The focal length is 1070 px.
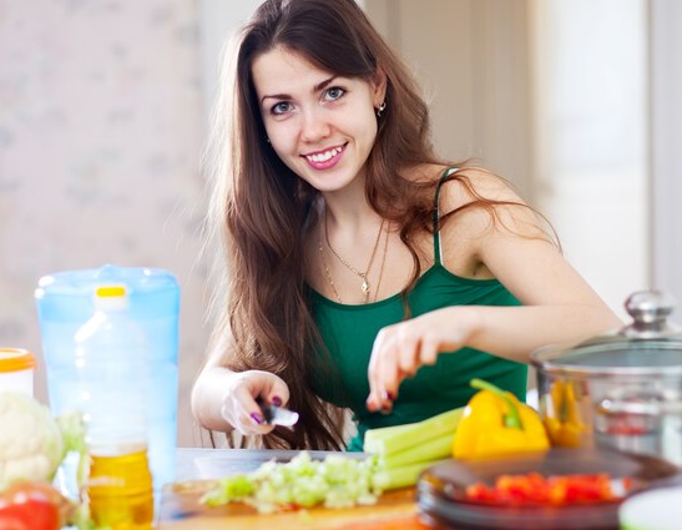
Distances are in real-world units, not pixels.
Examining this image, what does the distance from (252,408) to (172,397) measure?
0.12m

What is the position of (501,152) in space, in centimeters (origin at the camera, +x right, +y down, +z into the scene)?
(68, -47, 453)

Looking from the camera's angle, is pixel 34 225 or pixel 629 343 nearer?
pixel 629 343

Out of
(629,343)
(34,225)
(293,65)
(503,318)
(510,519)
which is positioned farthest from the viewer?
(34,225)

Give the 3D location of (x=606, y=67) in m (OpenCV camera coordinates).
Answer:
(1.07, -0.79, 4.32)

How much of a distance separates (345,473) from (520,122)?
3.50 meters

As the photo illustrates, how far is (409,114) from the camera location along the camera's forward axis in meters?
2.05

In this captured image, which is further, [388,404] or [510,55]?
[510,55]

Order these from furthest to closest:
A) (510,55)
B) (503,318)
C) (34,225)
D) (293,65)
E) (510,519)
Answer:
(510,55) > (34,225) > (293,65) > (503,318) > (510,519)

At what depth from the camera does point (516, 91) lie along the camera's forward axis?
4540 millimetres

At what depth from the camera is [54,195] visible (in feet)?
12.5

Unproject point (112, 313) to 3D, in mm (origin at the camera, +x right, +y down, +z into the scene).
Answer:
(-284, 61, 1326)

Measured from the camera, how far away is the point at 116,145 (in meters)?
3.84

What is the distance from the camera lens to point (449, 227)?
6.40 ft

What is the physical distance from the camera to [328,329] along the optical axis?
205cm

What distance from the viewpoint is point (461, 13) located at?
4382 mm

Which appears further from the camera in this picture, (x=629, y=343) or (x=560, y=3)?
(x=560, y=3)

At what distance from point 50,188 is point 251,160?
1.95m

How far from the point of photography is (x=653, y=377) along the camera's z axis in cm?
107

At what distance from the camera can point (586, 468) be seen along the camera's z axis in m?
1.07

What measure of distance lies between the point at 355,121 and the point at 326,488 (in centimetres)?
85

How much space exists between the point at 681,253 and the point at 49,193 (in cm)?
239

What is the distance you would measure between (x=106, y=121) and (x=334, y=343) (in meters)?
2.08
